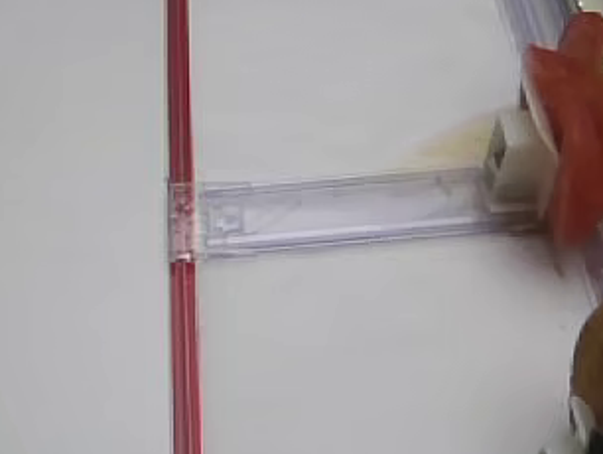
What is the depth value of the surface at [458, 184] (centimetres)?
Looks like 42.1 centimetres.

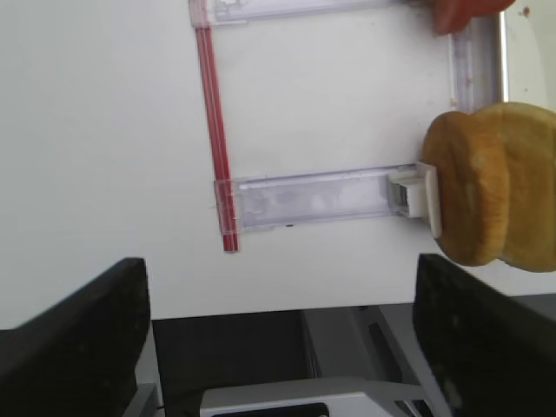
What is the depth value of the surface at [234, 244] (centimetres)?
Looks like 30.7 centimetres.

